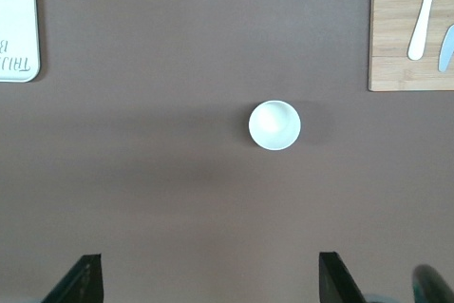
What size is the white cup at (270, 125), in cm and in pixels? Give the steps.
True span: about 8.1 cm
Endpoints: (249, 125), (300, 125)
Apparent span = 300 - 249 = 51 px
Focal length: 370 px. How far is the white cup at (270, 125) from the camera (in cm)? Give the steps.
Distance from the camera = focal length * true span / apparent span = 370 * 8.1 / 51 = 58.8 cm
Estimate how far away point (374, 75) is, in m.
0.60
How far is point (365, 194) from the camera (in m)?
0.65
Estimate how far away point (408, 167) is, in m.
0.63
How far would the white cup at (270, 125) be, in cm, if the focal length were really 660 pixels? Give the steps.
Distance from the camera = focal length * true span / apparent span = 660 * 8.1 / 51 = 104.8 cm
